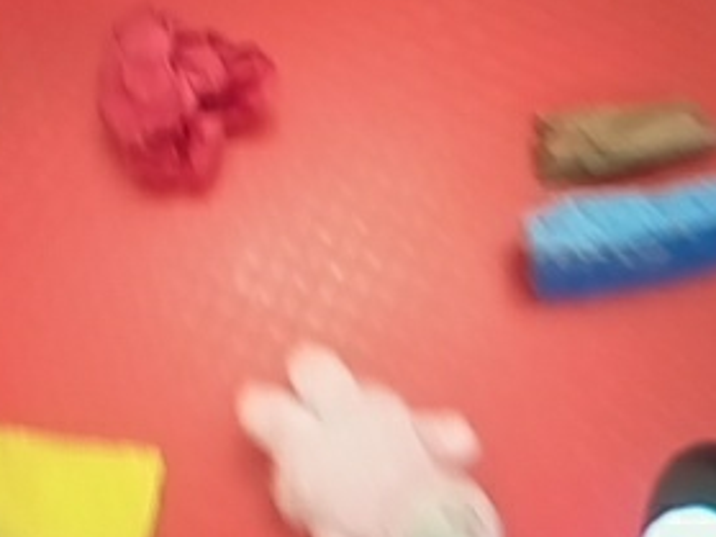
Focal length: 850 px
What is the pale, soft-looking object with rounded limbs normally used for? Playing or cuddling
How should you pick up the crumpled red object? Pinch it gently from above
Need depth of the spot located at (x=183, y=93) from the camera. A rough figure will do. About 270 mm
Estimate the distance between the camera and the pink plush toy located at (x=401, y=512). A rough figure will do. About 245 mm
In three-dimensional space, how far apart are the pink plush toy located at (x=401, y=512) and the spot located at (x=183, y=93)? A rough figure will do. About 146 mm
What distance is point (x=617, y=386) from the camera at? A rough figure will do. About 279 mm
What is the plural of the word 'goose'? Geese
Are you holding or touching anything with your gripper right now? No, I don't appear to be holding or touching any of the objects.
